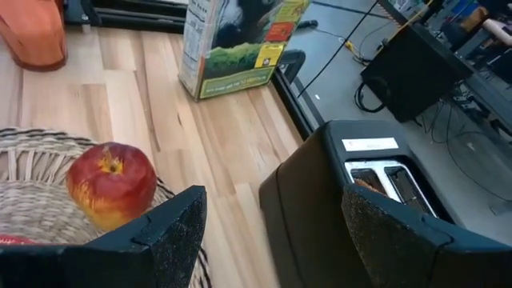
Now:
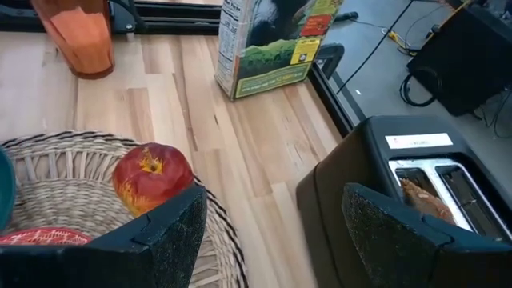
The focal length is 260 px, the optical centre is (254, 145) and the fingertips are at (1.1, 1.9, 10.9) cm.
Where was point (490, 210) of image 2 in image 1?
[427, 206]
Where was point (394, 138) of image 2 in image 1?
[350, 141]
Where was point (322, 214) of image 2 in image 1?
[284, 214]
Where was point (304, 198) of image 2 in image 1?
[266, 199]
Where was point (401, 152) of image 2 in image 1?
[355, 154]
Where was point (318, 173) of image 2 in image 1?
[281, 173]
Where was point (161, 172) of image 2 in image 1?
[121, 173]
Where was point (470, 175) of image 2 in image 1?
[412, 175]
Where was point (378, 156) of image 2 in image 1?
[335, 158]
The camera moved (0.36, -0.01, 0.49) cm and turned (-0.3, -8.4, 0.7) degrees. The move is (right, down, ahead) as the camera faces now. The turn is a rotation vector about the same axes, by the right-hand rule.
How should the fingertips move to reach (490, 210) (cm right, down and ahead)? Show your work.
Same point in image 1: (427, 206)
Lens distortion: small
With the camera's turn undone = (427, 206) rotated by (0.3, 8.4, -0.7) degrees = (489, 209)
Shift in x = 489 - 490 = -1 px, too small to triangulate
Estimated depth ≈ 21.8 cm
Right of the camera ≈ 20.1 cm
Down from the camera ≈ 5.5 cm
From the fingertips = (right, down, depth) - fingertips = (20.1, 5.5, 21.8) - (1.1, 1.9, 10.9) = (19.0, 3.6, 10.9) cm
If I closed now, would that point be between the fingertips? no
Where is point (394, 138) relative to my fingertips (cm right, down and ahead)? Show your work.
Same point in image 1: (350, 141)
Lens distortion: small
With the camera's turn undone = (350, 141) rotated by (0.3, 8.4, -0.7) degrees = (396, 138)
Shift in x = 396 - 394 = 2 px, too small to triangulate
Estimated depth ≈ 22.7 cm
Right of the camera ≈ 12.4 cm
Down from the camera ≈ -0.6 cm
From the fingertips = (right, down, depth) - fingertips = (12.4, -0.6, 22.7) - (1.1, 1.9, 10.9) = (11.3, -2.5, 11.8) cm
If I closed now, would that point be between the fingertips? no
